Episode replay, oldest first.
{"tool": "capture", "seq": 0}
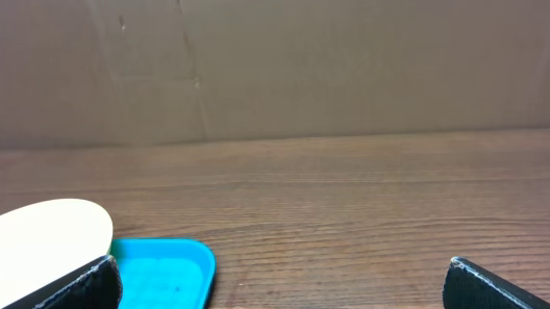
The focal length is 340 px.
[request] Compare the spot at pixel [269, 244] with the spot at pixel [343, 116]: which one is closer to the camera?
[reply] In this photo, of the spot at pixel [269, 244] and the spot at pixel [343, 116], the one closer to the camera is the spot at pixel [269, 244].
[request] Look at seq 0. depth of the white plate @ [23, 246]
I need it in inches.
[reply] From where the picture was taken, the white plate @ [23, 246] is about 14.9 inches away.
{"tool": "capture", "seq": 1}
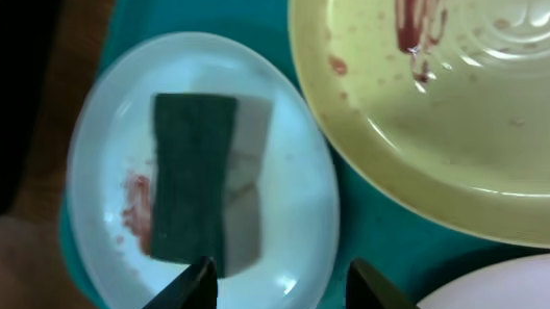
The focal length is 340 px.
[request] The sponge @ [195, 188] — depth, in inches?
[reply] Along the camera's viewing axis, the sponge @ [195, 188] is 6.8 inches out.
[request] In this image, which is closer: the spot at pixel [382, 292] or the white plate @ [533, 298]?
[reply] Comparing the spot at pixel [382, 292] with the white plate @ [533, 298], the nearer to the camera is the spot at pixel [382, 292].
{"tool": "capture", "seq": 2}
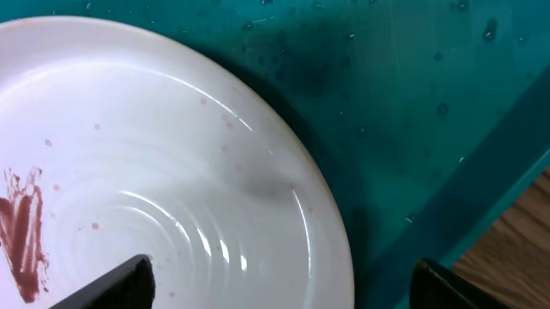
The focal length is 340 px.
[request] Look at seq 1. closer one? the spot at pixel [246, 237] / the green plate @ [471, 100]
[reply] Between the spot at pixel [246, 237] and the green plate @ [471, 100], the one that comes first in depth is the green plate @ [471, 100].
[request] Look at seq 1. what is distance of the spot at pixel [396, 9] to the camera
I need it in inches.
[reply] The depth at the spot at pixel [396, 9] is 5.9 inches.
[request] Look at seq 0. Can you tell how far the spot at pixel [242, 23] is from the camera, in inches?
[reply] The depth at the spot at pixel [242, 23] is 21.3 inches.
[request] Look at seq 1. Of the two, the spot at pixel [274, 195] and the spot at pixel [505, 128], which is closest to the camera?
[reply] For the spot at pixel [274, 195] versus the spot at pixel [505, 128], closer to the camera is the spot at pixel [505, 128].
